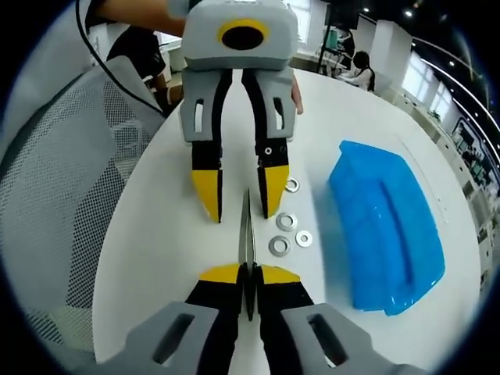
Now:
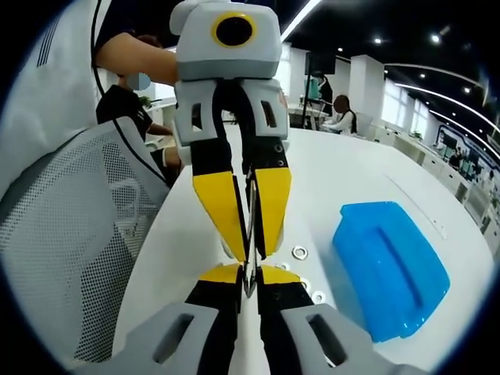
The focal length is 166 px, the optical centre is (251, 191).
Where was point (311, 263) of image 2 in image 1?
[301, 197]
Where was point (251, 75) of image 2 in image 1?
moved
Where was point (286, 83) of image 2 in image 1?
[304, 30]
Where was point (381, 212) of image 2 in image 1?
[386, 163]
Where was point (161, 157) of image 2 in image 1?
[165, 96]
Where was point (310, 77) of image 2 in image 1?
[330, 28]
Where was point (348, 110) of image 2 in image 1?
[368, 67]
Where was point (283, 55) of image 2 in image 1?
[303, 5]
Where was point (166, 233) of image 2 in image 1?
[154, 159]
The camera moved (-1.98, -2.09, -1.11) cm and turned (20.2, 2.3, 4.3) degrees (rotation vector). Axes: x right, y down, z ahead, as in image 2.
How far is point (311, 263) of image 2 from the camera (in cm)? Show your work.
In image 1: (301, 197)
Lens distortion: too large to triangulate
Estimated depth ≈ 16.8 cm
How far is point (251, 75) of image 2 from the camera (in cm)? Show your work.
In image 1: it moved, so can't triangulate
Estimated depth ≈ 10.6 cm
